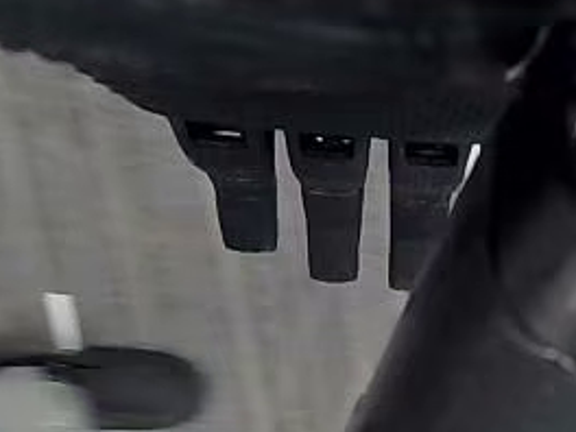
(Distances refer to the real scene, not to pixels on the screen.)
A straight line from the spot at (210, 81) to the spot at (9, 142) would be 24 inches long.
Between the spot at (348, 12) and the spot at (9, 142), the one closer to the camera is the spot at (348, 12).
Relative to the camera, the spot at (409, 90) sits at a depth of 3 inches.
In this image, the depth of the spot at (345, 112) is roughly 3 inches.
The spot at (210, 81) is at a depth of 3 inches.
The camera sees the spot at (546, 363) at a depth of 2 inches.
